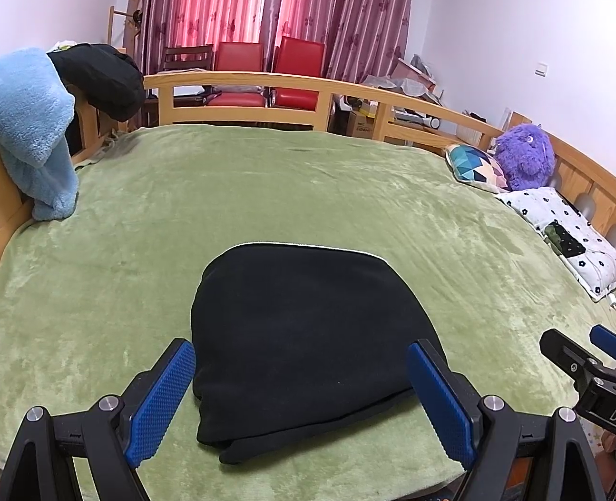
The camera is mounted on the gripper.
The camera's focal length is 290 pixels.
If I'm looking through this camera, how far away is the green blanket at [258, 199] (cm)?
I'd estimate 70.7 cm.
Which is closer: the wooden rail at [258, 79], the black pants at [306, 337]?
Pretty sure it's the black pants.
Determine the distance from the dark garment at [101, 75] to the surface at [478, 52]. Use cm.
It comes to 224.4 cm.
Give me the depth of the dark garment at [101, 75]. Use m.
0.560 m or so.
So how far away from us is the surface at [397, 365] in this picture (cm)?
The surface at [397, 365] sits about 31.4 cm away.
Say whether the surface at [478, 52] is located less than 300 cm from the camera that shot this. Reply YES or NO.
YES
